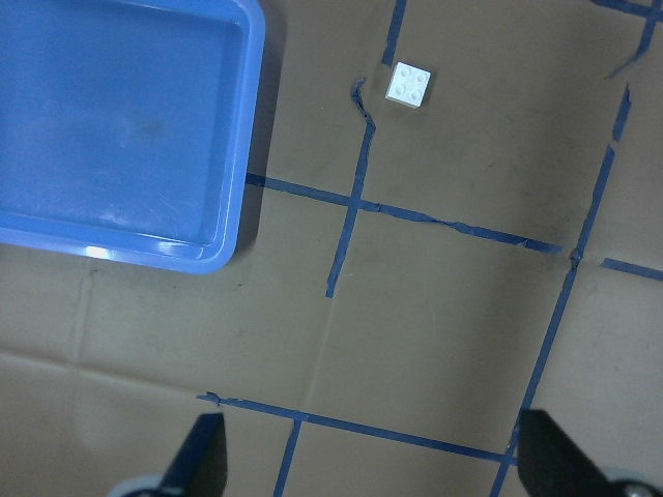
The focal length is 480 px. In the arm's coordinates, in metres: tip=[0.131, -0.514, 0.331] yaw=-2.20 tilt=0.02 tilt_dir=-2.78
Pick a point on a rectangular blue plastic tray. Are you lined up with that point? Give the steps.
Rectangular blue plastic tray: pixel (127, 95)
Where the gripper would land: (340, 264)
Error right in the picture ≈ -0.200 m
Error up in the picture ≈ 0.171 m
Picture right, in the arm's axes = (cos(yaw), sin(yaw)) = (cos(-2.20), sin(-2.20)) = (-0.589, -0.808)
Picture up, in the arm's axes = (-sin(yaw), cos(yaw)) = (0.808, -0.589)
Move = error right · picture right + error up · picture up = -0.200 · (-0.589, -0.808) + 0.171 · (0.808, -0.589) = (0.256, 0.061) m
Goal = tip + move = (0.131, -0.514) + (0.256, 0.061) = (0.387, -0.453) m
Length of the move = √(0.256² + 0.061²) = 0.263 m
Lined up (within 0.02 m)? 0.263 ≥ 0.02, so no
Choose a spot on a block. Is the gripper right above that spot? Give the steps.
Block: pixel (408, 83)
Where the gripper would land: (340, 264)
Error right in the picture ≈ 0.066 m
Error up in the picture ≈ 0.171 m
Picture right, in the arm's axes = (cos(yaw), sin(yaw)) = (cos(-2.20), sin(-2.20)) = (-0.589, -0.808)
Picture up, in the arm's axes = (-sin(yaw), cos(yaw)) = (0.808, -0.589)
Move = error right · picture right + error up · picture up = 0.066 · (-0.589, -0.808) + 0.171 · (0.808, -0.589) = (0.099, -0.154) m
Goal = tip + move = (0.131, -0.514) + (0.099, -0.154) = (0.230, -0.668) m
Length of the move = √(0.099² + (-0.154)²) = 0.183 m
Lined up (within 0.02 m)? 0.183 ≥ 0.02, so no
